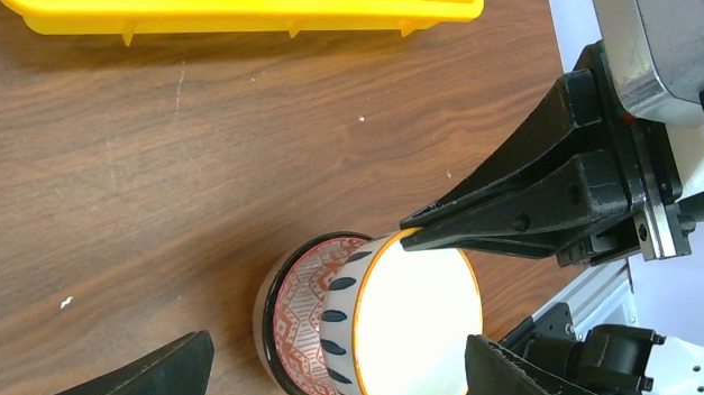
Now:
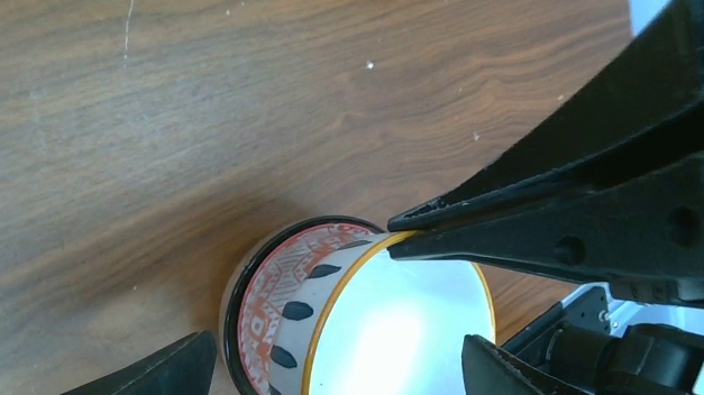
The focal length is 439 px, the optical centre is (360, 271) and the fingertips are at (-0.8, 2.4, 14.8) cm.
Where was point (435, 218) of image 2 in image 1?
[434, 215]
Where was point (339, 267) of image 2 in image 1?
[367, 253]
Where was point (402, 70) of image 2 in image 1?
[387, 122]
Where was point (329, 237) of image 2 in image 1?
[339, 251]
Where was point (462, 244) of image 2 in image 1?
[454, 229]
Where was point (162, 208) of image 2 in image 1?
[201, 231]
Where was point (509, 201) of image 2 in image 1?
[483, 197]
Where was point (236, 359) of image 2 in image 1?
[274, 356]
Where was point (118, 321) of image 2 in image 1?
[166, 325]
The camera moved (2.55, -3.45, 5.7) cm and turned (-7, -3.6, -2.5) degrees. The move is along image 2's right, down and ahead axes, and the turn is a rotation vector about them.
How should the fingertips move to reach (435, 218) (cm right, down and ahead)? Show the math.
In image 1: (434, 215)
Lens distortion: small
Without the rotation = (434, 215) rotated by (7, 3.6, 2.5) degrees = (468, 162)
Parallax in y = 162 - 218 = -56 px
Pixels from centre = 162 - 271 = -109 px
Depth = (focal length * move down - pixels from centre * move ahead) / parallax = (439 * (-3.45) - (-109) * 5.7) / (-56) = (-1514.55 - (-621.3)) / (-56) = -893.25 / (-56) = 16.0 cm
Right of the camera = (x - centre x) * depth / focal length = (435 - 360) * 16.0 / 439 = 2.7 cm
Down from the camera = (y - centre y) * depth / focal length = (218 - 271) * 16.0 / 439 = -1.9 cm
Offset = (right, down, depth) - fingertips = (2.7, -1.9, 16.0) - (-0.8, 2.4, 14.8) = (3.5, -4.3, 1.2) cm
Between the fingers? no
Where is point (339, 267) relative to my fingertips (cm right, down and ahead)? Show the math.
In image 1: (367, 253)
Lens distortion: small
Without the rotation = (367, 253) rotated by (7, 3.6, 2.5) degrees = (397, 200)
Parallax in y = 200 - 267 = -67 px
Pixels from centre = 200 - 271 = -71 px
Depth = (focal length * move down - pixels from centre * move ahead) / parallax = (439 * (-3.45) - (-71) * 5.7) / (-67) = (-1514.55 - (-404.7)) / (-67) = -1109.85 / (-67) = 16.6 cm
Right of the camera = (x - centre x) * depth / focal length = (339 - 360) * 16.6 / 439 = -0.8 cm
Down from the camera = (y - centre y) * depth / focal length = (267 - 271) * 16.6 / 439 = -0.2 cm
Offset = (right, down, depth) - fingertips = (-0.8, -0.2, 16.6) - (-0.8, 2.4, 14.8) = (0.0, -2.6, 1.8) cm
Between the fingers? no
